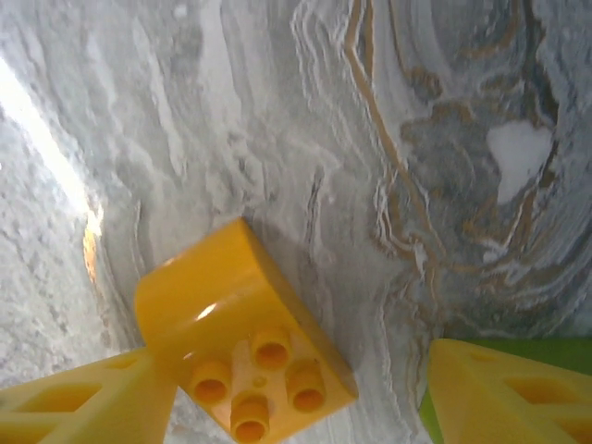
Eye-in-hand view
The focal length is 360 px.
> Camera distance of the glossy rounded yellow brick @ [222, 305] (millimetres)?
Estimated at 77 millimetres.
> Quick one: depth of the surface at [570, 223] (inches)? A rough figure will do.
Maybe 4 inches.
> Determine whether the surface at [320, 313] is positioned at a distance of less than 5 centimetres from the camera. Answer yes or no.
No.
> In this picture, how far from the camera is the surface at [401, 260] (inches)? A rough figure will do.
The depth is 4 inches.
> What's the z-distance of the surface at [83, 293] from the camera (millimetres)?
It's roughly 92 millimetres from the lens.
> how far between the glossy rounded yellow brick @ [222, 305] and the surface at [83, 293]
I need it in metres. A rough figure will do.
Roughly 0.04 metres in a straight line.
